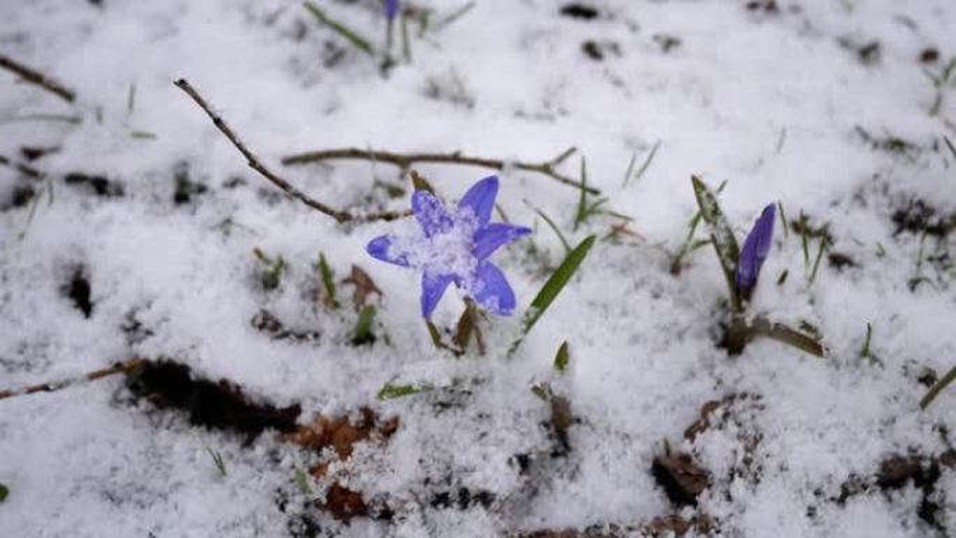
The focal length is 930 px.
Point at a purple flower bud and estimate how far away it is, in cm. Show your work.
Location: (755, 252)
Edge pixels: (741, 296), (770, 204)
Size in pixels = √((770 - 741)² + (296 - 204)²) = 96 px
Real size ≈ 2.8 cm
Distance from the camera = focal length · real size / size in pixels = 930 · 2.8 / 96 = 27.1 cm
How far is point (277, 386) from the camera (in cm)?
27.9
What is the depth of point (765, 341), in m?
0.29
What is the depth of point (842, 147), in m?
0.33
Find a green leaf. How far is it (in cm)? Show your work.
Location: (720, 236)
Edge pixels: (696, 176), (741, 309)
Size in pixels = √((741 - 696)² + (309 - 176)²) = 140 px
Real size ≈ 4.1 cm
Distance from the camera = focal length · real size / size in pixels = 930 · 4.1 / 140 = 27.2 cm
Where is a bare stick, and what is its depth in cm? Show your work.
Location: (442, 160)
Edge pixels: (283, 160), (598, 190)
Size in pixels = √((598 - 283)² + (190 - 160)²) = 316 px
Real size ≈ 11.0 cm
Distance from the camera = focal length · real size / size in pixels = 930 · 11.0 / 316 = 32.4 cm
